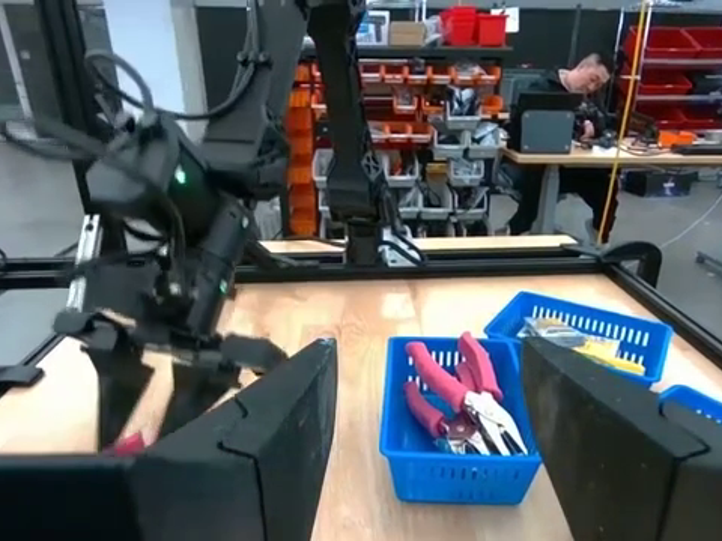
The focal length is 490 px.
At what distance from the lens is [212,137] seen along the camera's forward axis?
0.427 meters

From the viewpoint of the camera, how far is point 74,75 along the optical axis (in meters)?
0.651

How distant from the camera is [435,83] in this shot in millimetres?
2686

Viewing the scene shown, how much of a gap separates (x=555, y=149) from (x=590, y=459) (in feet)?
9.214

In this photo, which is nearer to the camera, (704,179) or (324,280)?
(324,280)

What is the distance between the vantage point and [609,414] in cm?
6.9

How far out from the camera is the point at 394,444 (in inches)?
14.96

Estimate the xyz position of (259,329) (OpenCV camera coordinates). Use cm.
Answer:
(-12.3, 7.3, 60.2)

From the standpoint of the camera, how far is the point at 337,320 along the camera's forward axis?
618 mm

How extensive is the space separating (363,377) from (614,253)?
478 mm

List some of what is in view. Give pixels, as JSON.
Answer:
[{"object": "person", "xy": [582, 75]}]

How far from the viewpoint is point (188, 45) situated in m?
4.364

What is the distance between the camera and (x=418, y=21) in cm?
271.9

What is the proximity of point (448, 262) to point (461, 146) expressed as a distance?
2081mm

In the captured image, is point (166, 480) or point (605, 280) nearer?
point (166, 480)

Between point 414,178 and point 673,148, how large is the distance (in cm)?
151.5

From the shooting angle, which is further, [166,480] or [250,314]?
[250,314]

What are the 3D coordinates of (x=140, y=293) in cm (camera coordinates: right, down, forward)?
(-14.3, 1.5, 32.2)
